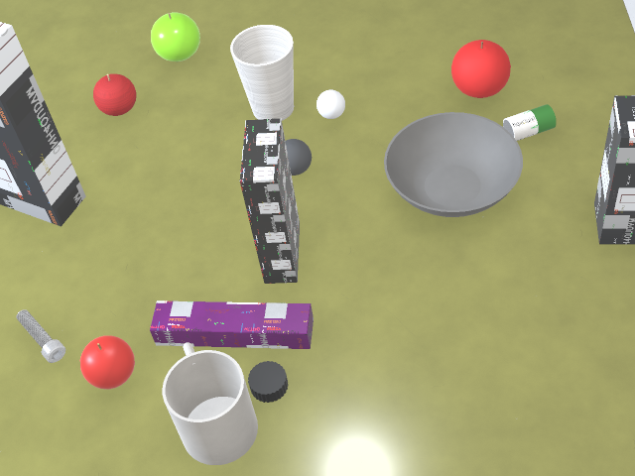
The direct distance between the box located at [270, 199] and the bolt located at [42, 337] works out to 0.3 m.
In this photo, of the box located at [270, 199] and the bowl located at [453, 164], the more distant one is the bowl.
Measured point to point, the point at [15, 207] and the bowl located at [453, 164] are 0.6 m apart.
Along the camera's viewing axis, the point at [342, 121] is 1.3 m out.
